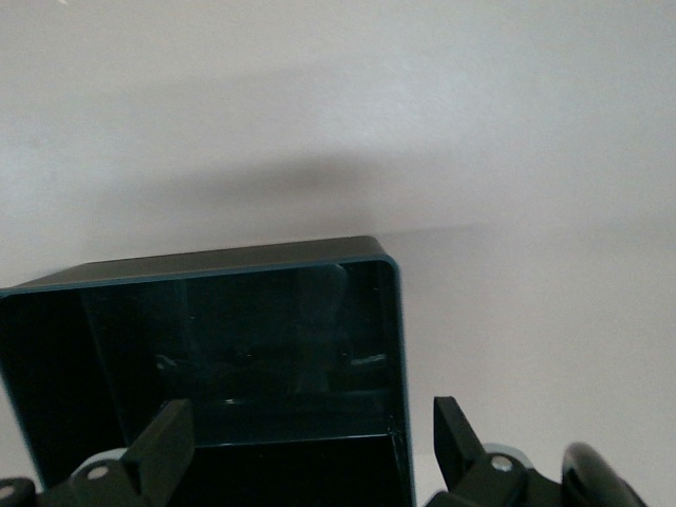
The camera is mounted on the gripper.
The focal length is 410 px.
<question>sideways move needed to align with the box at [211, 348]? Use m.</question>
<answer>0.12 meters left</answer>
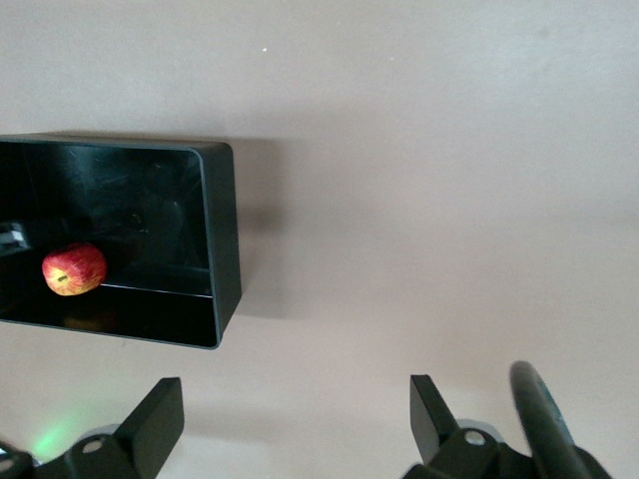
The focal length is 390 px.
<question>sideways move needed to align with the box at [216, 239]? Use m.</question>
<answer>0.10 meters left</answer>
